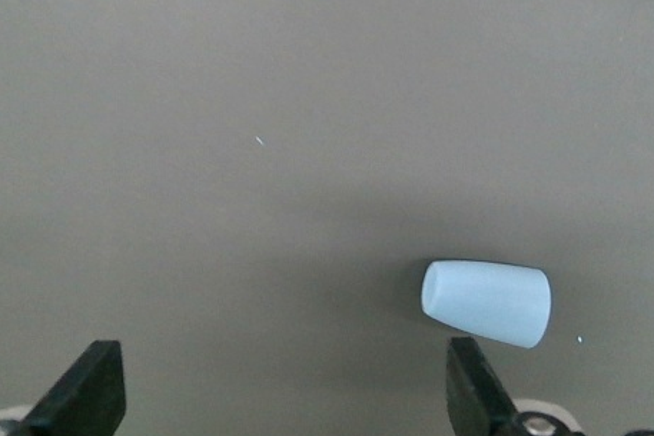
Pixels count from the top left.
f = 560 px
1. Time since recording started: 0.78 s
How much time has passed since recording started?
0.78 s
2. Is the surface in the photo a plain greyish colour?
Yes, the surface is plain and greyish.
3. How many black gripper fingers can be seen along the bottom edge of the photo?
Two
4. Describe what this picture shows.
A pale blue, cup-like object lies on its side on a plain grey surface, with two black gripper fingers at the bottom edge.
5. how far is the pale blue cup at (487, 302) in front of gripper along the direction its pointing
33.5 cm
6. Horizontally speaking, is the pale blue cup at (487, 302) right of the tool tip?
Yep
